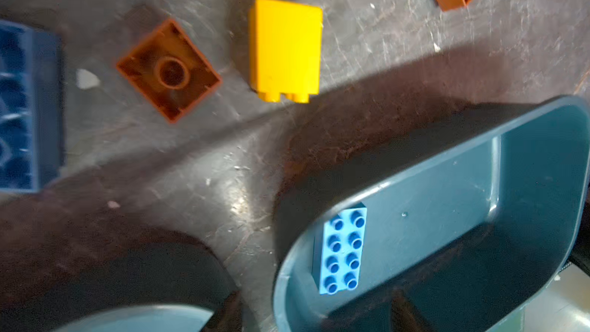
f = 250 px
Which has fewer pixel columns between it and the image's right edge: the studs-up blue brick near x=338, y=248 or the brown lego near x=168, y=70? The studs-up blue brick
Of the two sideways gaps around the brown lego near x=168, y=70, is the gap to the left border the smaller one? Yes
Does the dark teal plastic tub near x=470, y=193 come before or after the image centre in a left-to-right scan? After
If you covered the right half of this photo with your hand, would most of the dark teal plastic tub near x=470, y=193 still be visible? No
Rotating the picture 90 degrees counterclockwise, which would sit farther right, the brown lego near x=168, y=70 or the studs-up blue brick near x=338, y=248? The studs-up blue brick
